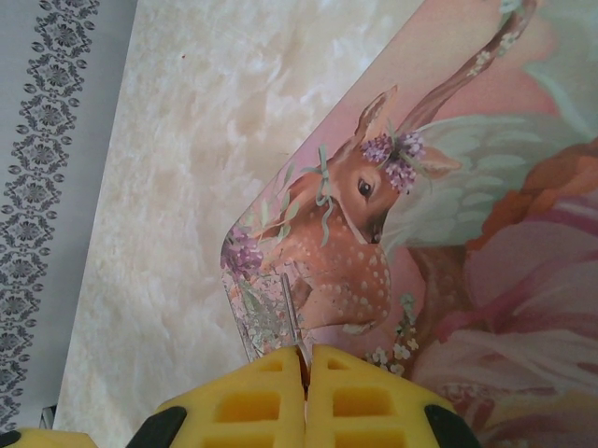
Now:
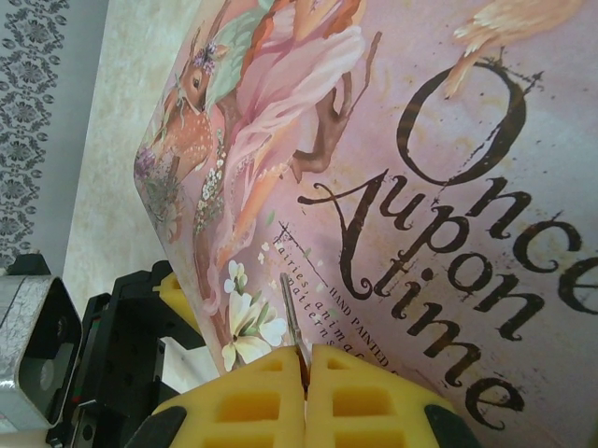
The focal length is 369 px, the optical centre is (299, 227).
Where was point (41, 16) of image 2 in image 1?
[47, 139]
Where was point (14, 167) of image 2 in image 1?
[15, 284]
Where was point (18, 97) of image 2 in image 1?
[22, 218]
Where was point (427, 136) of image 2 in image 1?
out of view
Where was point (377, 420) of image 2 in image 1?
on the gripper
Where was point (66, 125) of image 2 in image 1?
[69, 237]
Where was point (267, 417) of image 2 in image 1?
on the gripper
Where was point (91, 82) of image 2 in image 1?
[93, 193]
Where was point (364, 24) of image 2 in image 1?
hidden
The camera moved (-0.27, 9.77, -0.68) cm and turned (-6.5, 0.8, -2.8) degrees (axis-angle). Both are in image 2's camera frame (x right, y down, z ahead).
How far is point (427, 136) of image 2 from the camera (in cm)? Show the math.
Match in image 1: out of view, so can't triangulate
Estimated depth ≈ 8.3 cm
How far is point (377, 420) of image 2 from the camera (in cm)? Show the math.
Match in image 1: it moves with the camera, so can't triangulate
Estimated depth ≈ 6.0 cm
